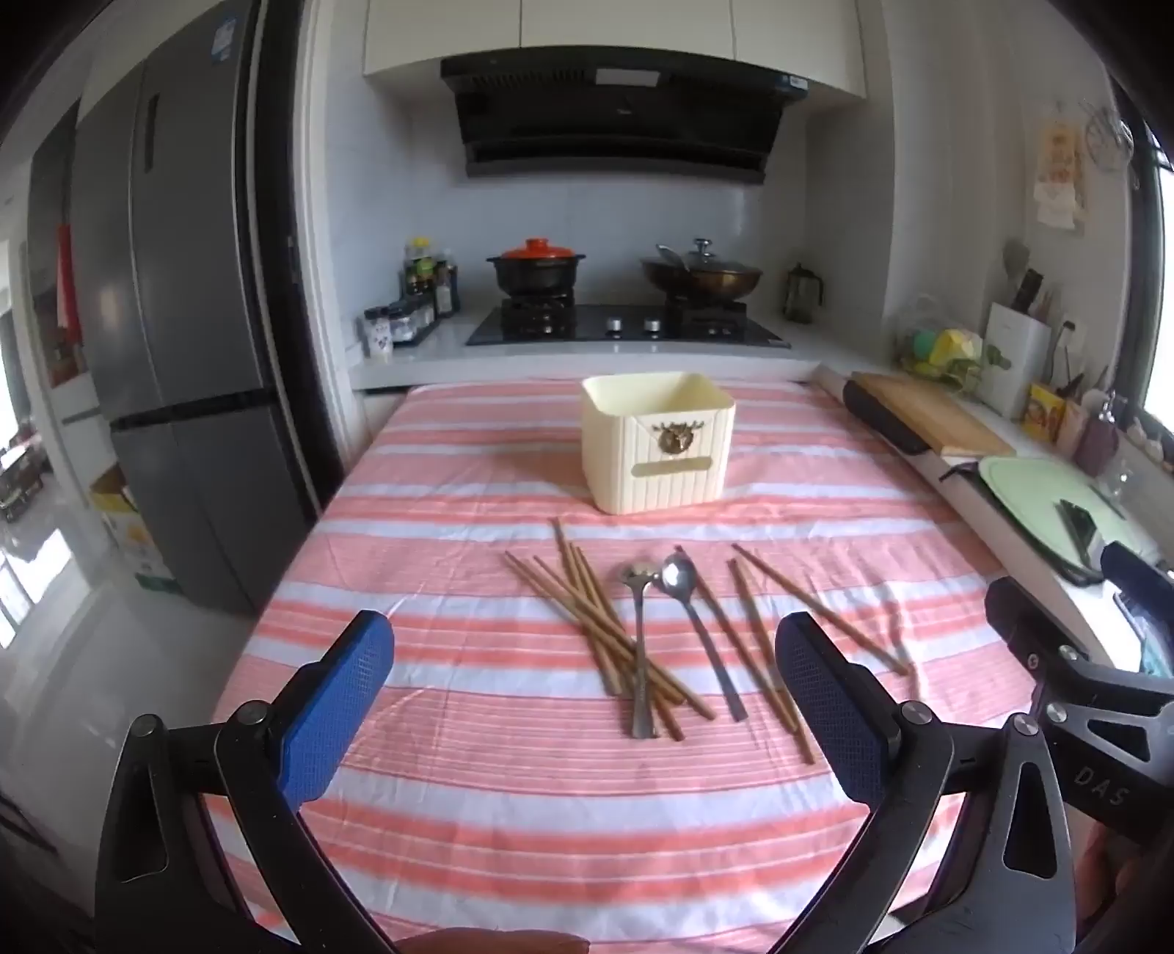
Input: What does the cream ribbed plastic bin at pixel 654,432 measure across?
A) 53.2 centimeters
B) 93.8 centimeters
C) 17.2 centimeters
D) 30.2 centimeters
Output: C
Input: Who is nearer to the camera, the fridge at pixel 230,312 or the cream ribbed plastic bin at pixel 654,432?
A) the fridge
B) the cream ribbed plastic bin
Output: B
